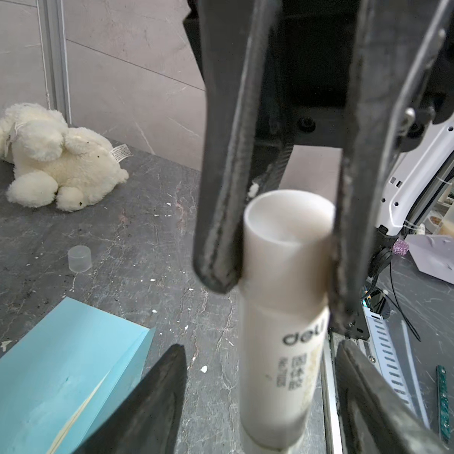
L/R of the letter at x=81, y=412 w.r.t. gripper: Left.
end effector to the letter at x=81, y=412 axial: 7 centimetres.
